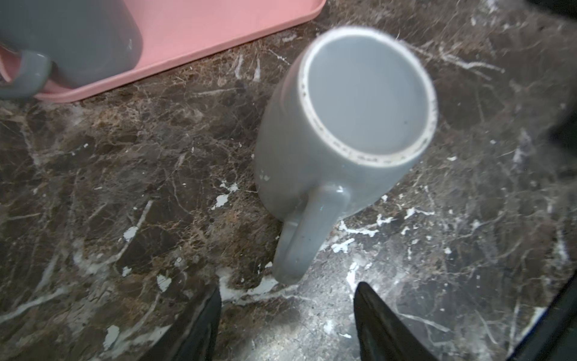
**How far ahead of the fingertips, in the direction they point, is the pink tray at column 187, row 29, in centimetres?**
15.5 cm or so.

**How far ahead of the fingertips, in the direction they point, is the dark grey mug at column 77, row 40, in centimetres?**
8.5 cm or so.

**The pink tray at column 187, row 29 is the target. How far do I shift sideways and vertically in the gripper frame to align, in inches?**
The gripper should go 3.3 in left and 4.7 in up.

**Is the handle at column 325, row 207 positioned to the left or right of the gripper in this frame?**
That's right.

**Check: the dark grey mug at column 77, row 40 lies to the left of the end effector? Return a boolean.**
true

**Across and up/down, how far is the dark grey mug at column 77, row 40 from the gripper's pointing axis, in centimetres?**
Go 12.5 cm left and 10.4 cm up.

